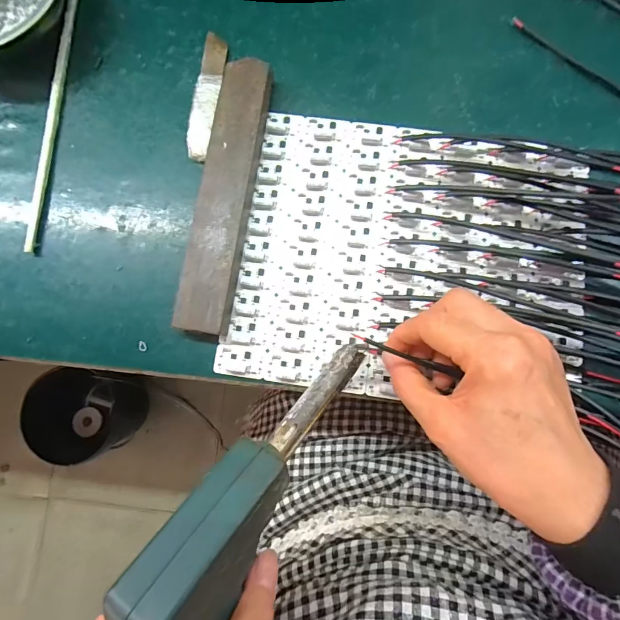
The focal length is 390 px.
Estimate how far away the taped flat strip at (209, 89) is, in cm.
29.3
